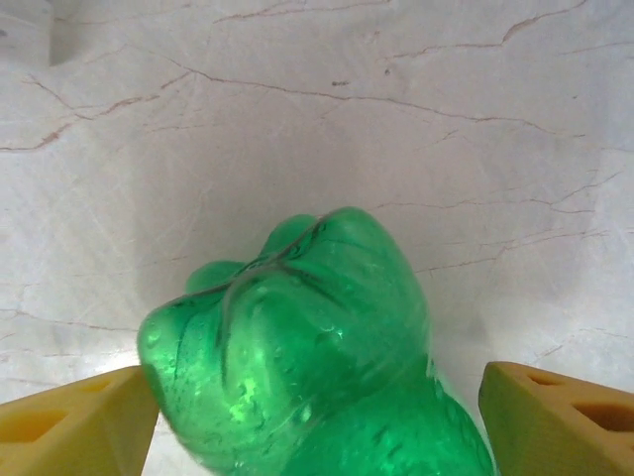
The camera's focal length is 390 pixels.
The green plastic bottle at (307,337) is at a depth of 0.072 meters.
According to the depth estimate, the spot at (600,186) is 0.119 meters from the camera.
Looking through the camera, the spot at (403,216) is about 0.120 meters away.
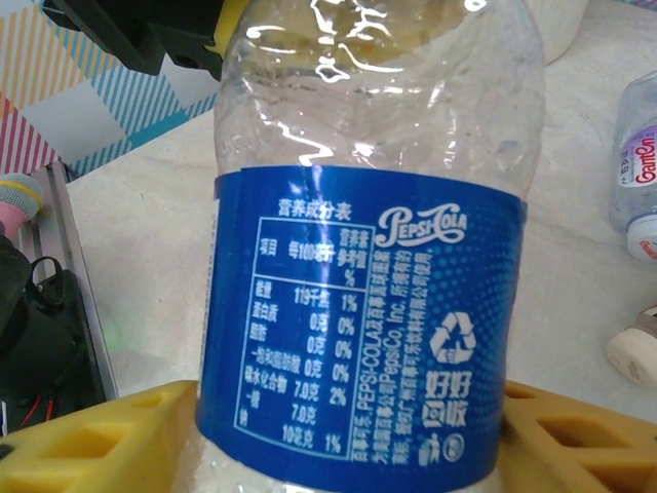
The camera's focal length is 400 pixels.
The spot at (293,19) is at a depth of 0.074 meters.
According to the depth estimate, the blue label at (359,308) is 0.051 meters from the camera.
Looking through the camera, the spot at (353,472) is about 0.050 meters away.
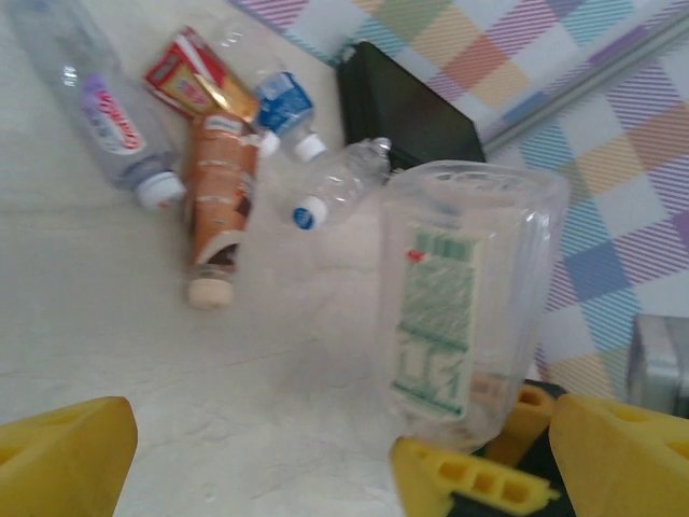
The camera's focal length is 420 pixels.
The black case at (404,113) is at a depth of 0.587 meters.
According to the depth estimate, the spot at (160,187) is 0.313 meters from the camera.
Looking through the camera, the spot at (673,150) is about 0.694 meters away.
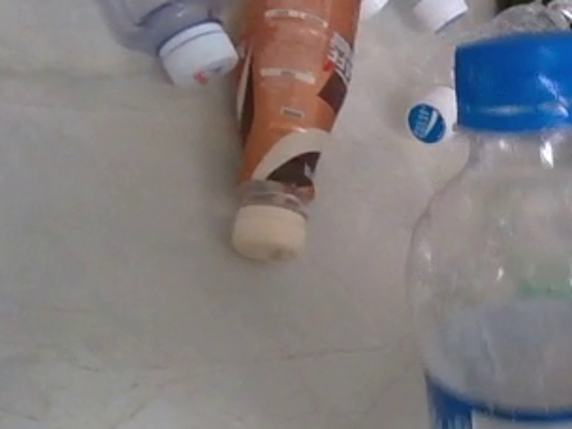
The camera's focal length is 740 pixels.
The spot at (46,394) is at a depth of 0.290 meters.
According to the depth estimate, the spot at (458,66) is 0.153 meters from the camera.
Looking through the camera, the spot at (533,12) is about 0.496 meters away.
